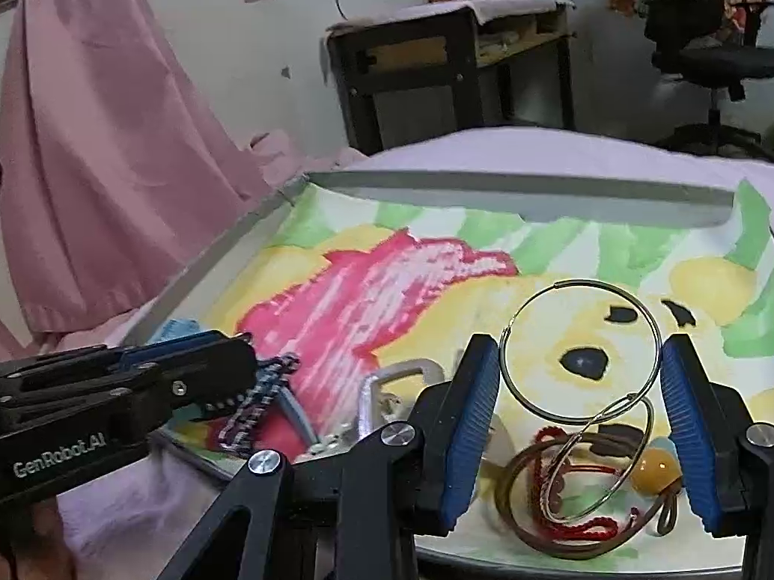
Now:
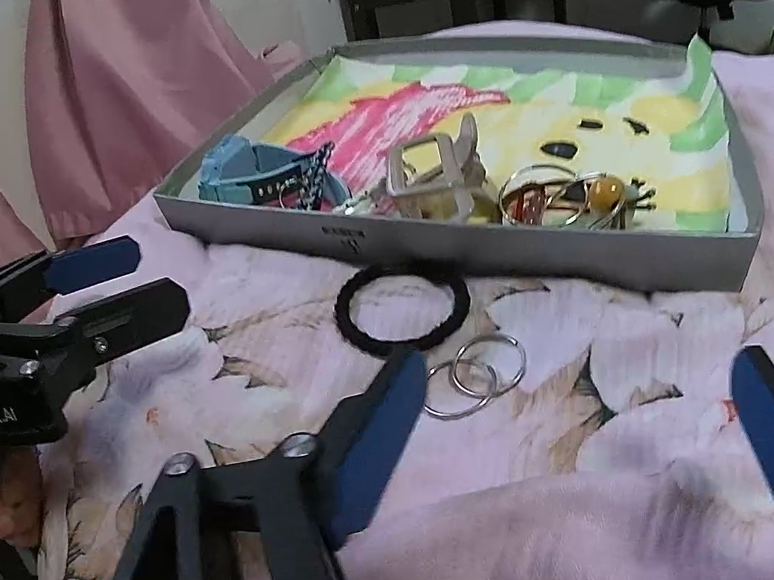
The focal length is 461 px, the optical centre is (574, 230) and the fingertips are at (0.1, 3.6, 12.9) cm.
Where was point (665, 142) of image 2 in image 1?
[716, 339]
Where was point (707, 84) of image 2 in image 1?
[765, 249]
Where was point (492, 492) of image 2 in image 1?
out of view
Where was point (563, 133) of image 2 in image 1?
[587, 332]
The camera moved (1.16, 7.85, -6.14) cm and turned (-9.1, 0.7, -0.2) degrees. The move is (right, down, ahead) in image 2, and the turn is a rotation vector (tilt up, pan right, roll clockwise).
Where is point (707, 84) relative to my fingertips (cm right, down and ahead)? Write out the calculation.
In image 1: (765, 249)
Lens distortion: too large to triangulate
Estimated depth: about 31.5 cm
Right of the camera: about 9.7 cm
Down from the camera: about -10.6 cm
Offset = (right, down, depth) - fingertips = (9.7, -10.6, 31.5) - (0.1, 3.6, 12.9) = (9.6, -14.2, 18.6) cm
Would the fingertips close on that exact spot? no
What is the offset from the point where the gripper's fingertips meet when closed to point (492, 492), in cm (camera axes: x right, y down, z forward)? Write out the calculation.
In image 1: out of view, so can't triangulate
Estimated depth: about 12.0 cm
Right of the camera: about -2.4 cm
Down from the camera: about 7.8 cm
Offset = (right, down, depth) - fingertips = (-2.4, 7.8, 12.0) - (0.1, 3.6, 12.9) = (-2.5, 4.2, -0.9) cm
Would the fingertips close on that exact spot? no
